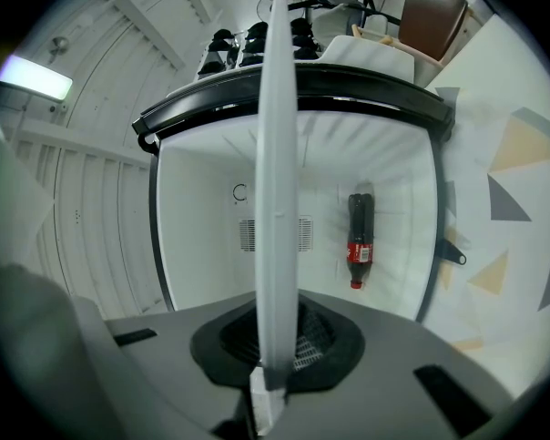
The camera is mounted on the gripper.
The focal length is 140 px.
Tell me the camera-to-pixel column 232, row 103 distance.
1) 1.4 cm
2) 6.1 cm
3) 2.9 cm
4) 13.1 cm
4
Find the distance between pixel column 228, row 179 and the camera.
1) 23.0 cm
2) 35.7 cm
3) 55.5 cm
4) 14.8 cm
2
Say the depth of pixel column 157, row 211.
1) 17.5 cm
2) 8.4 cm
1
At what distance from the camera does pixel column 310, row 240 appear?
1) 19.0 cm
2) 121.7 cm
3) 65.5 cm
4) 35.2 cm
4
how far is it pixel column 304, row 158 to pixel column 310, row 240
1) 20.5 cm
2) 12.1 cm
1
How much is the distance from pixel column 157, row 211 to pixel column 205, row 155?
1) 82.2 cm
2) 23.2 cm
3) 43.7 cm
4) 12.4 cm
4
